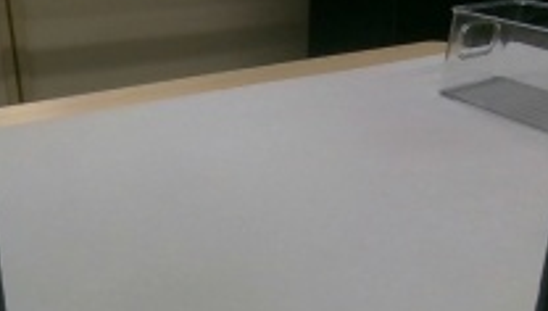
Query: what is distance between the surface at [204, 206] and the surface at [11, 112]
(Unit: inches) Reply in plain English.
Result: Straight-line distance, the surface at [204, 206] to the surface at [11, 112]: 10.3 inches.
Query: What depth does the camera see the surface at [133, 243] at, in inches? Answer in a sentence.
Result: The picture puts the surface at [133, 243] at a depth of 10.9 inches.
Query: How far does the surface at [159, 43] lie from the point of view of this shot, in inches? Answer in a sentence.
Result: The depth of the surface at [159, 43] is 65.9 inches.
Query: Check whether the surface at [11, 112] lies at a greater depth than the surface at [354, 206].
Result: yes
Query: What's the camera's distance to the surface at [77, 209], in inches? Answer in a sentence.
Result: The surface at [77, 209] lies at roughly 11.9 inches from the camera.
Query: Who's farther from the camera here, the surface at [51, 38] or the surface at [204, 206]? Answer in a sentence.
Result: Between the surface at [204, 206] and the surface at [51, 38], the one that lies farther from the camera is the surface at [51, 38].
Query: How much is the distance from the surface at [159, 43] to the surface at [51, 38], in inches? Answer in a sentence.
Result: The distance of the surface at [159, 43] from the surface at [51, 38] is about 12.8 inches.
